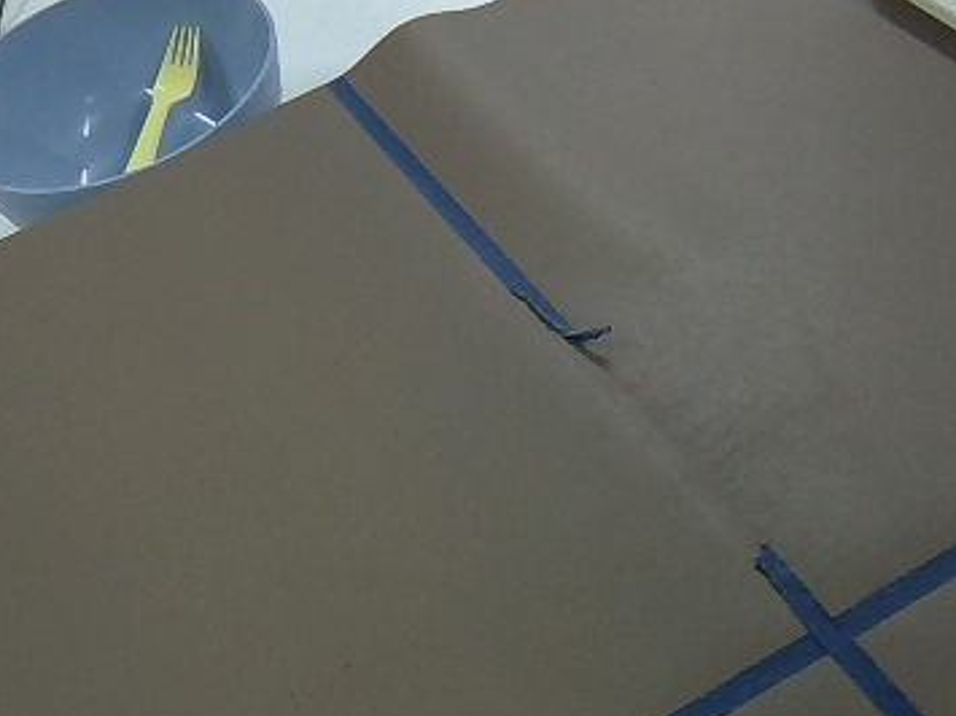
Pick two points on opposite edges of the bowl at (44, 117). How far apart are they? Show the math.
Real size ≈ 8.9 cm
Opposite edges: (67, 2), (133, 137)
Apparent size = √((133 − 67)² + (137 − 2)²) = 150 px
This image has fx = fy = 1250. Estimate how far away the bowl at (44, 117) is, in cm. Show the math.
Depth = focal length × real size ÷ apparent size = 1250 × 8.9 ÷ 150 = 74.2 cm
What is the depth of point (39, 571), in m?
0.491
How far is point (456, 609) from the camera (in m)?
0.445
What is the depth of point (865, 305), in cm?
48.9
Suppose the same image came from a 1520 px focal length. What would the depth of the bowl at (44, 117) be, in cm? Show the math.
Depth = focal length × real size ÷ apparent size = 1520 × 8.9 ÷ 150 = 90.2 cm
